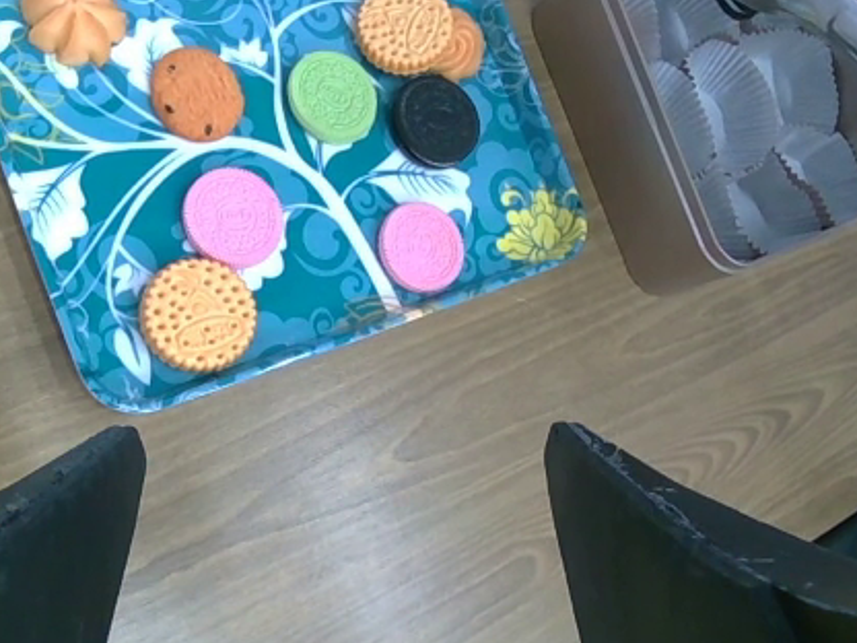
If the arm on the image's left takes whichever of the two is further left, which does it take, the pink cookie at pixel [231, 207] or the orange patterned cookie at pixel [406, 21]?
the pink cookie
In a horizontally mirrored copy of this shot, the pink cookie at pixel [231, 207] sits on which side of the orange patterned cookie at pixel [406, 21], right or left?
right
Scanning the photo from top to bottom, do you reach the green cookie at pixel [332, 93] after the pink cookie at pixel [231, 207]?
no
